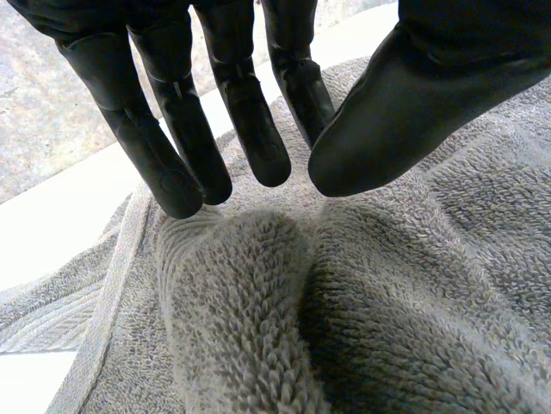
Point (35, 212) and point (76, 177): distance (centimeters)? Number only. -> 10.0
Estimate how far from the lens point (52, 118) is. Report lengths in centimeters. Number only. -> 57.8
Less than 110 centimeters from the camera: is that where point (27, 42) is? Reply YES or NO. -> YES
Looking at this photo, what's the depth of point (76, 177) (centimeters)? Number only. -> 52.4
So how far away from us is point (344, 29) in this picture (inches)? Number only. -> 29.6
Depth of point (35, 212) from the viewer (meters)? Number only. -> 0.440
